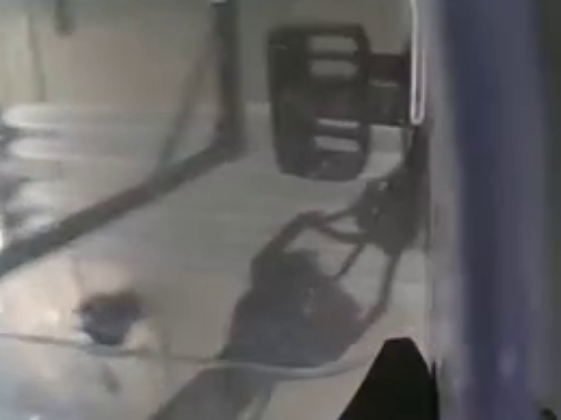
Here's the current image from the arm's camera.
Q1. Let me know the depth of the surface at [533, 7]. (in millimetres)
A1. 151

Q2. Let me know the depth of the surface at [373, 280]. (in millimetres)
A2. 171

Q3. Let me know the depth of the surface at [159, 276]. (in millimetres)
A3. 183

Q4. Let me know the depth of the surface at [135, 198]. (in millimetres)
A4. 177

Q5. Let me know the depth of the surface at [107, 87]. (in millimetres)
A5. 169

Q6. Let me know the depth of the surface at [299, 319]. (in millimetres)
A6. 180

